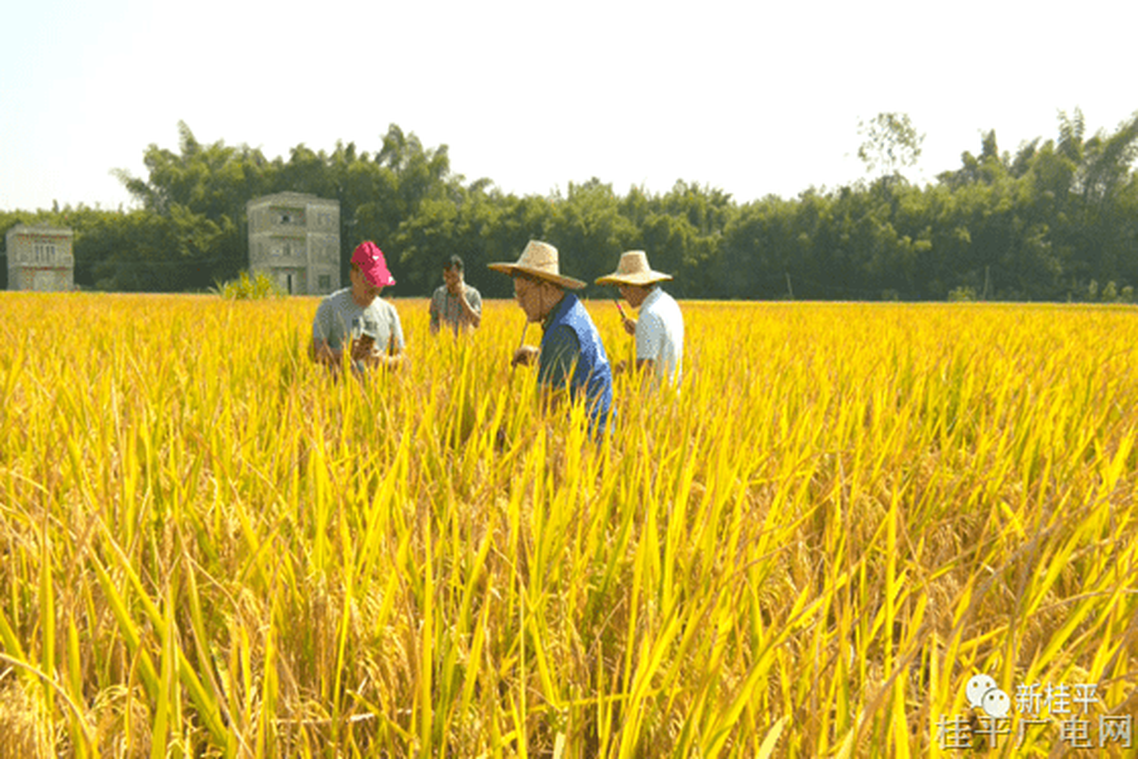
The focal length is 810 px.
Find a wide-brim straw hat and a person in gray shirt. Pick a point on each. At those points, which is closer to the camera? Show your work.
Wide-brim straw hat: pixel (540, 265), depth ≈ 334.6 cm
Person in gray shirt: pixel (359, 318), depth ≈ 422.4 cm
Compare the depths: 334.6 < 422.4
Answer: wide-brim straw hat
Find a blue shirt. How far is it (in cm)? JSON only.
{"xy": [577, 361], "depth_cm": 301.9}
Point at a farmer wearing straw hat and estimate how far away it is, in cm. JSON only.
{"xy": [560, 332], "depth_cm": 316.5}
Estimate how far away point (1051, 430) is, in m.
2.598
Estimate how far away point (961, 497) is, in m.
2.268
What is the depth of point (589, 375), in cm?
314.4
